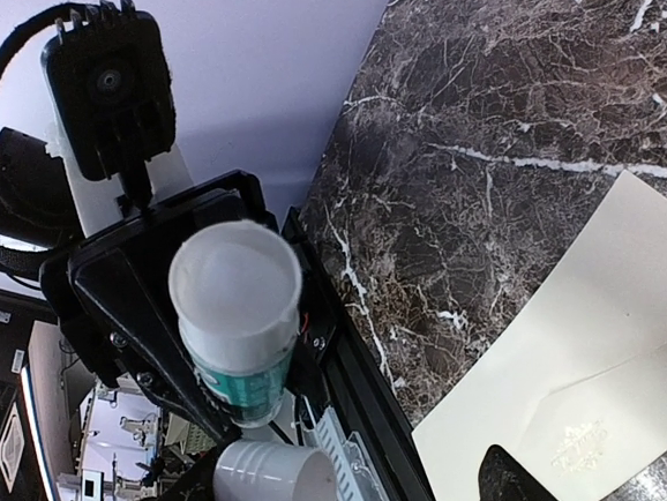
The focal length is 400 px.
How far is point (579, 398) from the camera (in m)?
0.161
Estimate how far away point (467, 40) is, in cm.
30.2
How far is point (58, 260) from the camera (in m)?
0.123
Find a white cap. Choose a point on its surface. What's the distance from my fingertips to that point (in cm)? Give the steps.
Where the fingertips would meet: pixel (355, 468), depth ≈ 9.4 cm
White cap: pixel (234, 275), depth ≈ 6.1 cm
Ahead = object depth - fingertip depth = 6.1 - 9.4 = -3.3 cm
Right of the fingertips ≈ -1.9 cm
Down from the fingertips ≈ -5.1 cm
Straight-line distance = sqrt(ahead^2 + right^2 + down^2) = sqrt((-3.3)^2 + (-1.9)^2 + (-5.1)^2) = 6.4 cm
